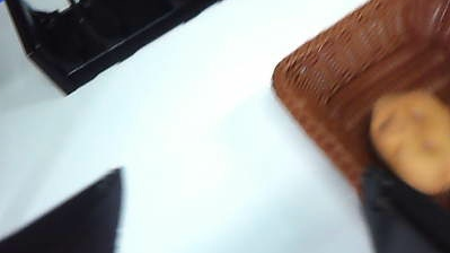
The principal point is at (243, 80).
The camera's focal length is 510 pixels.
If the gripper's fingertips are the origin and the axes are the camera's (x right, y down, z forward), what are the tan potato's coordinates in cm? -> [13.7, 1.6, 26.9]
